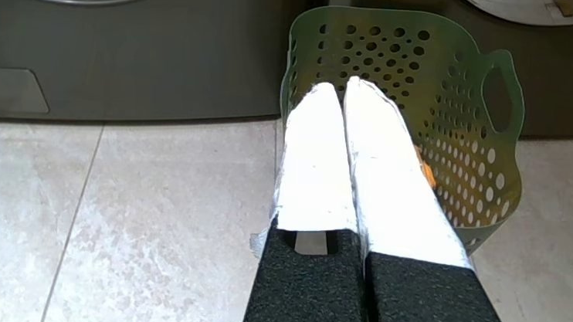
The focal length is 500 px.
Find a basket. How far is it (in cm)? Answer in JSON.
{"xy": [409, 51], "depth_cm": 83.0}
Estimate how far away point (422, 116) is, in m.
0.89
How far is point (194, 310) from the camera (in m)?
0.76
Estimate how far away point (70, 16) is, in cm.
79.4
